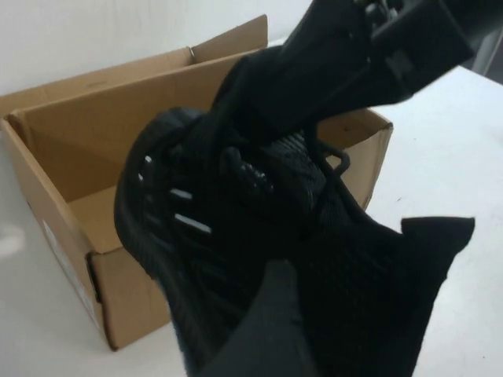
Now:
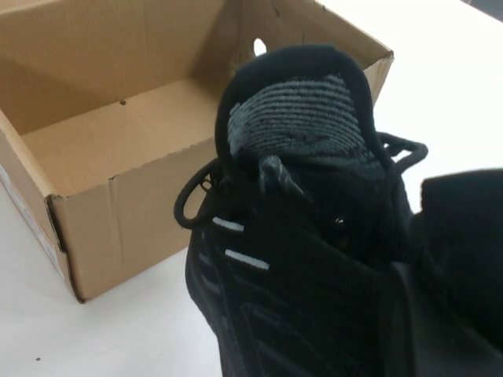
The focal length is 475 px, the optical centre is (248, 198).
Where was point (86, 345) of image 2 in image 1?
out of view
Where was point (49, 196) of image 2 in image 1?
[89, 253]
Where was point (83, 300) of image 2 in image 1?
[115, 348]
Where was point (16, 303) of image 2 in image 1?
[56, 351]
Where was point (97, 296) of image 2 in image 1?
[127, 345]
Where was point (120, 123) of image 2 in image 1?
hidden
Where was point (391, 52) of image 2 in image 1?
[390, 123]
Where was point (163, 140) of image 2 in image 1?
hidden
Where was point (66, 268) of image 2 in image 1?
[101, 317]
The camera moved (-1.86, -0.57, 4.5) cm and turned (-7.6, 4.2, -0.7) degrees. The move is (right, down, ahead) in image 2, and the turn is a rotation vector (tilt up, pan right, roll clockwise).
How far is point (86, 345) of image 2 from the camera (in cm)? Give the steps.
Match in image 1: out of view, so can't triangulate
Estimated depth ≈ 34.6 cm
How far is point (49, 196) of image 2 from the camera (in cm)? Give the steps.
Match in image 1: (89, 253)
Lens distortion: small
With the camera's turn undone = (89, 253) rotated by (7.6, -4.2, 0.7) degrees = (50, 188)
Disparity in y = 188 - 196 = -8 px, too small to triangulate
Estimated depth ≈ 27.2 cm
